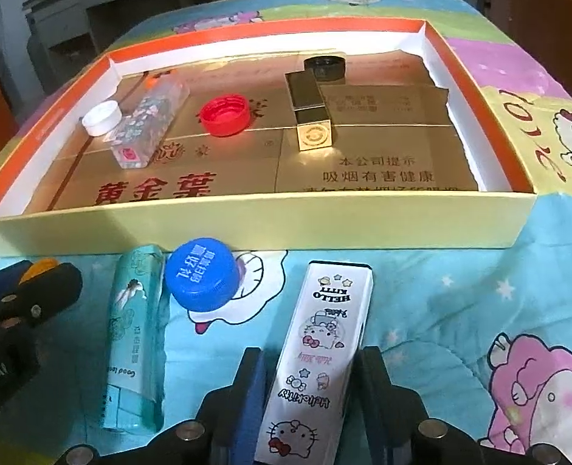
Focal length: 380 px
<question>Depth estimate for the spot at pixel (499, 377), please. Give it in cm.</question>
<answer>11.2 cm.</answer>
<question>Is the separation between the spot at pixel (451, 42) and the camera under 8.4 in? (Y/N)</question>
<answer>N</answer>
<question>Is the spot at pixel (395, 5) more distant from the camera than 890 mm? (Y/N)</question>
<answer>N</answer>
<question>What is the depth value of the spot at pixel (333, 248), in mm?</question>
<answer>159 mm or so.</answer>
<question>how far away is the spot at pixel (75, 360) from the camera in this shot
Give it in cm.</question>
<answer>It's 13.8 cm away.</answer>
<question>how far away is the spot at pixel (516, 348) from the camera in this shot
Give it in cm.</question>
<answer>The camera is 11.7 cm from the spot at pixel (516, 348).</answer>
